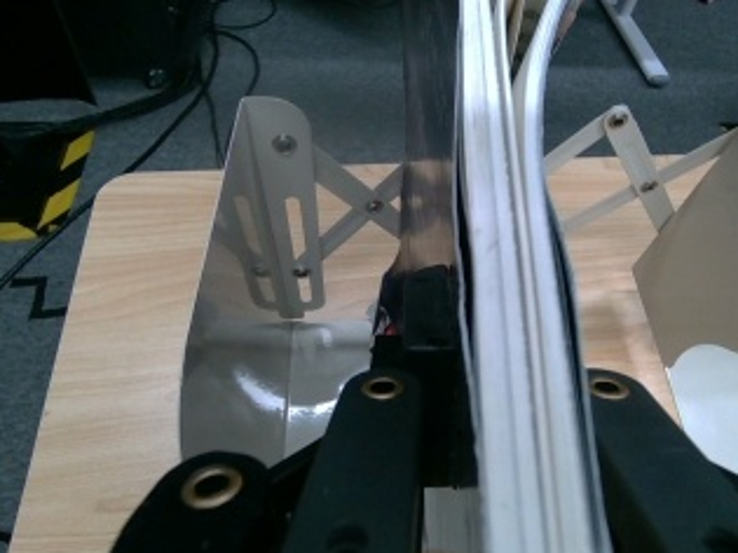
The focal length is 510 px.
Between the point at <8, 223> and the point at <317, 106>, the one lying at greater depth is the point at <317, 106>.
Between the point at <652, 268> and the point at <303, 104>, the one lying at greater depth is the point at <303, 104>.
Between the point at <296, 376> and the point at <22, 352>, the one lying at greater depth is the point at <22, 352>.
The point at <678, 303> lies at roughly eleven inches from the camera.
